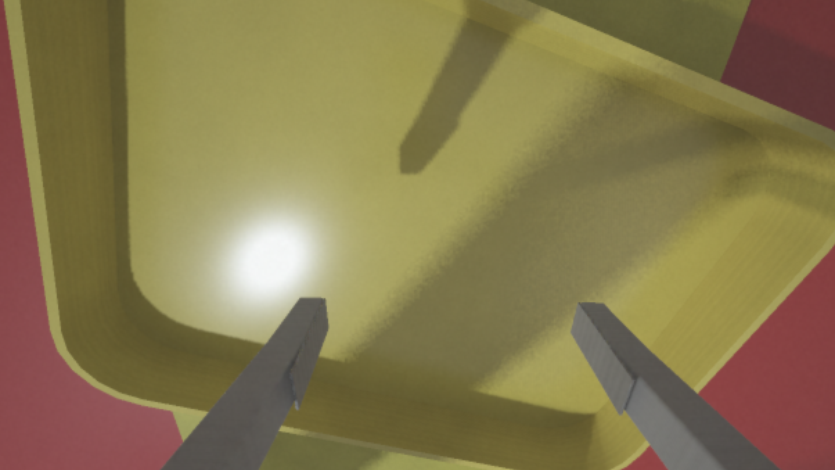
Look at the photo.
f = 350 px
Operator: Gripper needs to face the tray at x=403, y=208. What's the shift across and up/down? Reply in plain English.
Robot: Approximately 1.6 cm left and 1.3 cm up.
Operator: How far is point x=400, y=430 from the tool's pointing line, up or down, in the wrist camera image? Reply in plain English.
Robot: Should be 10.0 cm down.
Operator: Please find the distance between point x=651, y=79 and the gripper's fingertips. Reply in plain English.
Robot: Close to 9.8 cm.
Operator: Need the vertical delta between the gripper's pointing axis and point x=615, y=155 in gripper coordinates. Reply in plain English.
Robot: Move 3.5 cm up.
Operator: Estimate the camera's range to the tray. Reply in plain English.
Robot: 14.6 cm from the camera.
